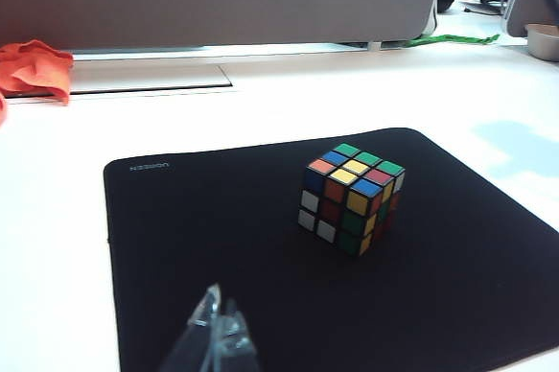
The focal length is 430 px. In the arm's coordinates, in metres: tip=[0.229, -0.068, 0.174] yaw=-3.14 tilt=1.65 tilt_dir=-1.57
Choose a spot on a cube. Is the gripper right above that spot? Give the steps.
Cube: pixel (351, 197)
Spot straight below the gripper: below the picture
Error right in the picture: about 0.073 m
Error up in the picture: about 0.197 m
Picture right, in the arm's axes = (cos(yaw), sin(yaw)) = (cos(-3.14), sin(-3.14)) = (-1.000, -0.002)
Picture up, in the arm's axes = (-sin(yaw), cos(yaw)) = (0.002, -1.000)
Move = error right * picture right + error up * picture up = 0.073 * (-1.000, -0.002) + 0.197 * (0.002, -1.000) = (-0.073, -0.197) m
Goal = tip + move = (0.229, -0.068) + (-0.073, -0.197) = (0.156, -0.265) m
Distance to move = sqrt((-0.073)^2 + (-0.197)^2) = 0.210 m
Lined up (within 0.02 m)? 0.210 >= 0.02, so no
